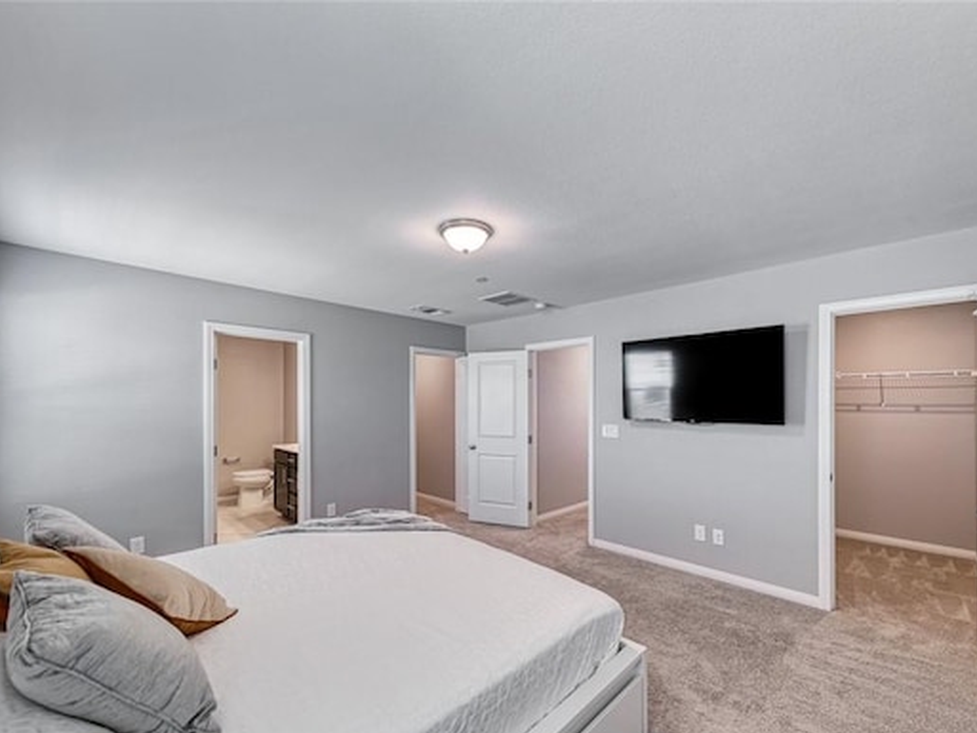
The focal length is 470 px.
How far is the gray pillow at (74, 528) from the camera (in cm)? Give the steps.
Endpoints: (23, 528), (127, 550)
True span ≈ 36.2 cm
Apparent span = √((127 − 23)² + (550 − 528)²) = 106 px
Depth = focal length × true span / apparent span = 470 × 36.2 / 106 = 160.5 cm
